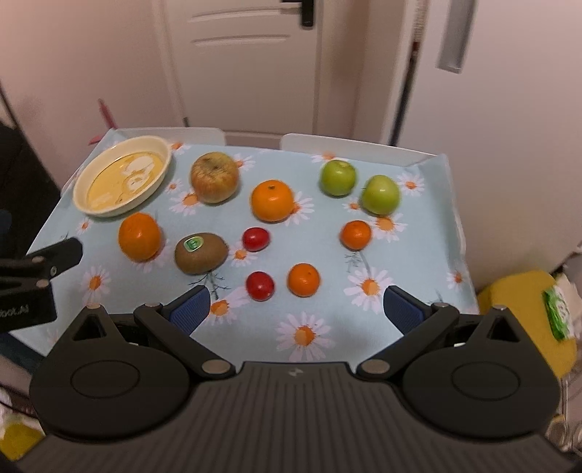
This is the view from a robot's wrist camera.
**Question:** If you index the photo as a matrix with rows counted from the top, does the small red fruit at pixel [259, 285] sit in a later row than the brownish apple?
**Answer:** Yes

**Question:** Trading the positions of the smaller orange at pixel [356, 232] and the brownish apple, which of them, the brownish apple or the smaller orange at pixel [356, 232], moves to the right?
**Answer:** The brownish apple

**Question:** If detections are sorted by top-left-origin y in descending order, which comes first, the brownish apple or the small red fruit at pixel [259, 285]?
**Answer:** The small red fruit

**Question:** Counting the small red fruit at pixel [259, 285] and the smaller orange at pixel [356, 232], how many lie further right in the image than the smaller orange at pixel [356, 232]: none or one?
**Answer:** None

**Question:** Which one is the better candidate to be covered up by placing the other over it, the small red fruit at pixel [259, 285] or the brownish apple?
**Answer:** The small red fruit

